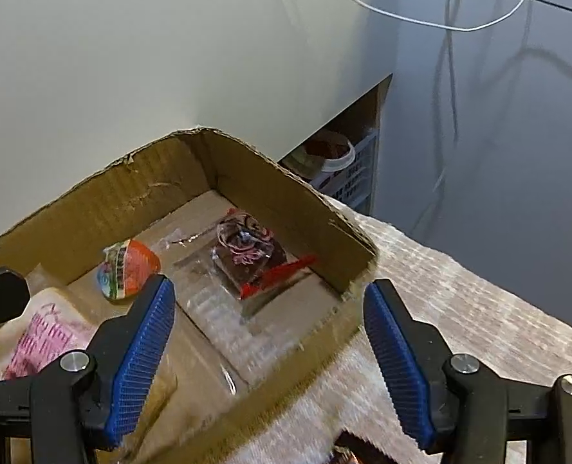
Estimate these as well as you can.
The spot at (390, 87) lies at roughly 66.7 cm from the camera.
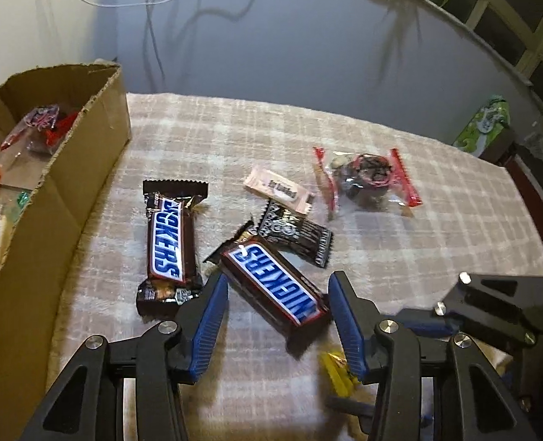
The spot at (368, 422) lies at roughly 9.0 cm from the camera.
